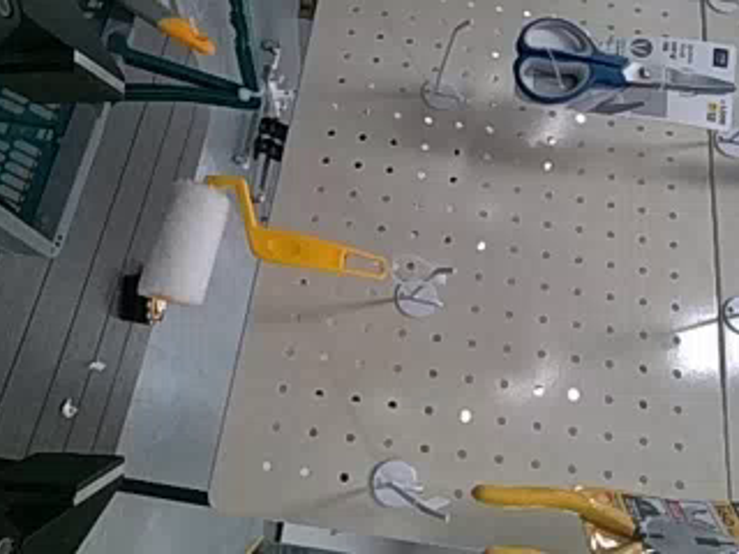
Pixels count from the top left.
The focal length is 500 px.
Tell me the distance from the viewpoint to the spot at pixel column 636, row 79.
15.5 inches
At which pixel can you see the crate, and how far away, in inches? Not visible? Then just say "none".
column 15, row 139, 13.6 inches
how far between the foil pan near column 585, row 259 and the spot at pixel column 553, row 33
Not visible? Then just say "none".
none
